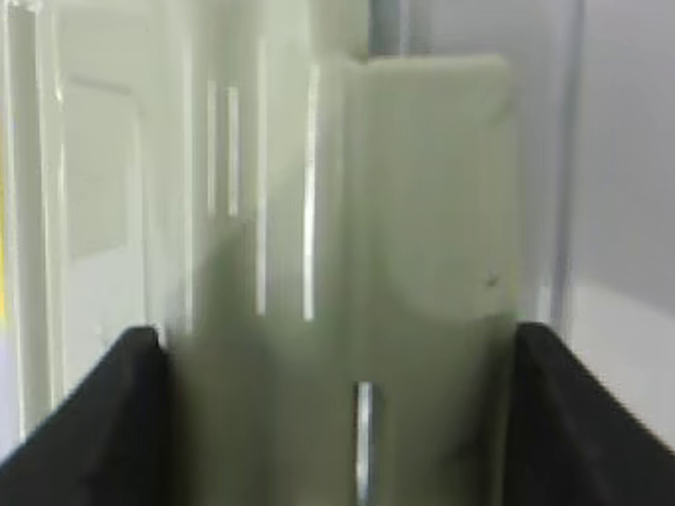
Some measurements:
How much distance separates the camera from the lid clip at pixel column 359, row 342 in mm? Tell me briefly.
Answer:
97mm, roughly.
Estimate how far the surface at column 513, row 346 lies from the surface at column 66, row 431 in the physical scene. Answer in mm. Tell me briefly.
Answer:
49mm
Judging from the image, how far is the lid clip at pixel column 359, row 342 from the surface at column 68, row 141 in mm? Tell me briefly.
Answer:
Straight line: 61mm.
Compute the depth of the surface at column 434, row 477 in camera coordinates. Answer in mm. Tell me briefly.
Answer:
Close to 103mm.
